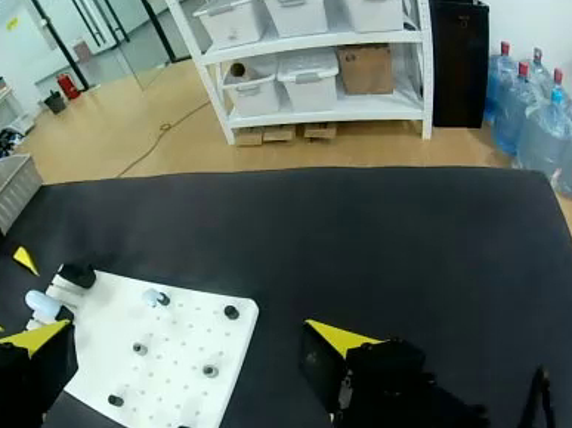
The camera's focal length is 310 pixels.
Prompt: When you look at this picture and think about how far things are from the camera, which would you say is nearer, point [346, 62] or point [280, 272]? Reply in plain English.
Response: I'd say point [280, 272].

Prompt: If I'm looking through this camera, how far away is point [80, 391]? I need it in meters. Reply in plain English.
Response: Estimated at 0.24 m.

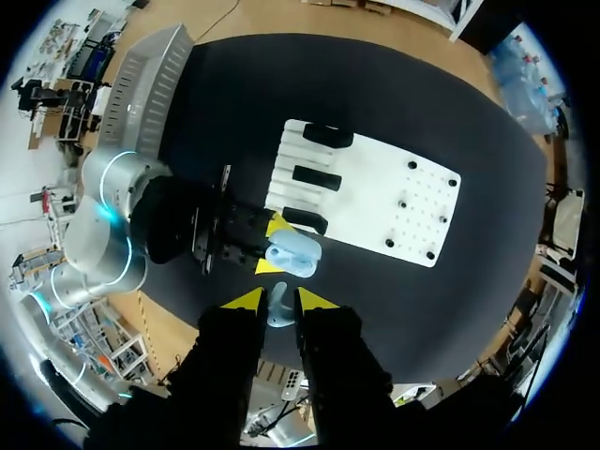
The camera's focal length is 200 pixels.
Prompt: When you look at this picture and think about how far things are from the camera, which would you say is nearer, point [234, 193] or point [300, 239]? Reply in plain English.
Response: I'd say point [300, 239].

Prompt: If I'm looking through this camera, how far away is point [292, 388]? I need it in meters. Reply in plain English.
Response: Estimated at 0.42 m.

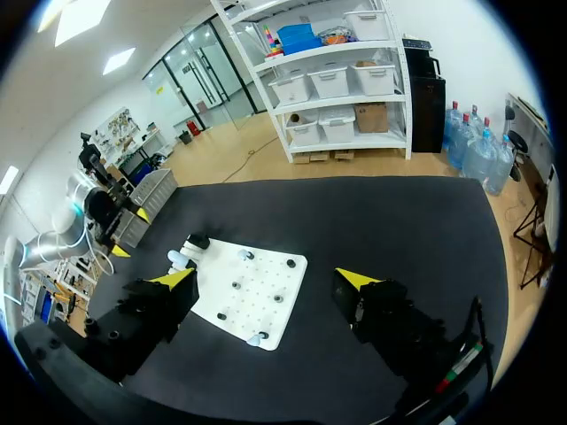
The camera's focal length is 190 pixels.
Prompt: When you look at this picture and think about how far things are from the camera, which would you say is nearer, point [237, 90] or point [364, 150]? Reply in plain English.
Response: I'd say point [364, 150].

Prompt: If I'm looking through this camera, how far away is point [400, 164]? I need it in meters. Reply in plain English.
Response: Estimated at 1.29 m.

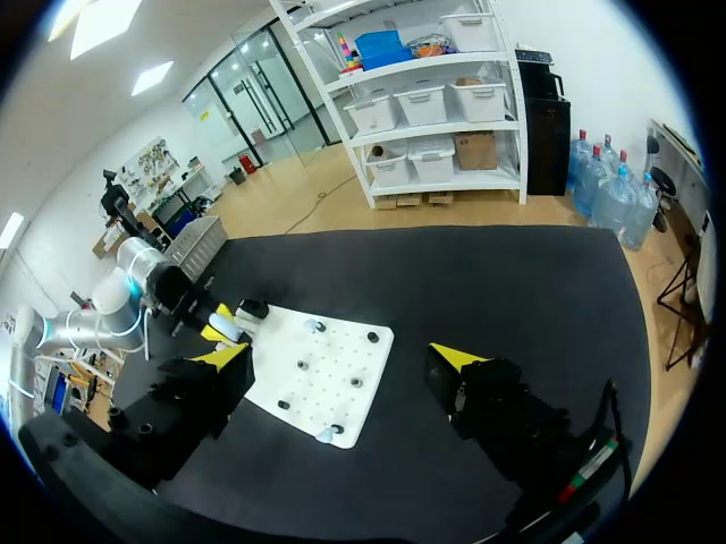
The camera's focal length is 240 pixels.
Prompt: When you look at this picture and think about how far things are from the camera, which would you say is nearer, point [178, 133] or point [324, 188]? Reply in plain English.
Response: I'd say point [324, 188].

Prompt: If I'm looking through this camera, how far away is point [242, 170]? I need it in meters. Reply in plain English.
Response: Estimated at 4.06 m.

